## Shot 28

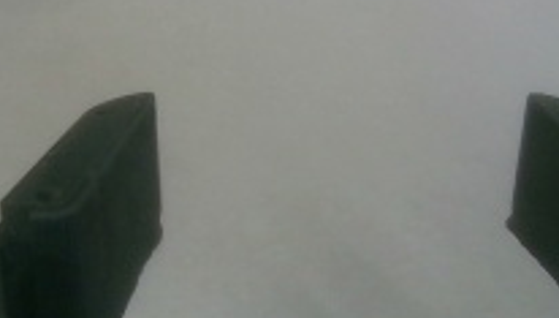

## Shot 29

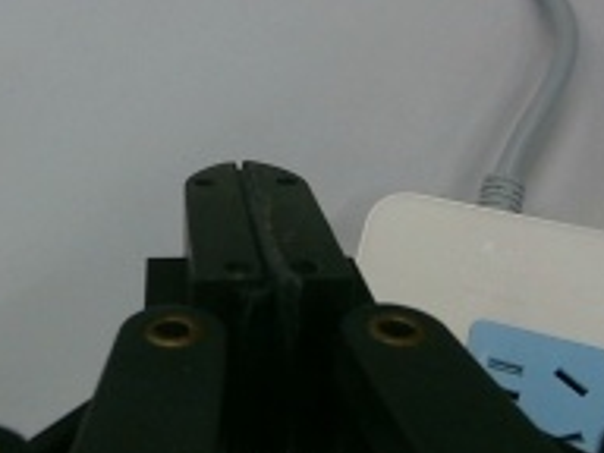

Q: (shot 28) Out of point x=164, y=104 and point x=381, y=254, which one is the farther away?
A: Point x=164, y=104
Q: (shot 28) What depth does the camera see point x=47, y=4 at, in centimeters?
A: 26.7 cm
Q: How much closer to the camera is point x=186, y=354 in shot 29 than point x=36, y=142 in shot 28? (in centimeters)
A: 15.4 cm
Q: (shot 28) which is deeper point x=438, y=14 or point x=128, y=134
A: Point x=438, y=14
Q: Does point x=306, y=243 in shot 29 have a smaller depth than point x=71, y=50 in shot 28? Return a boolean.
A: True
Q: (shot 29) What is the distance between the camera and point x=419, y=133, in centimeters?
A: 24.9 cm
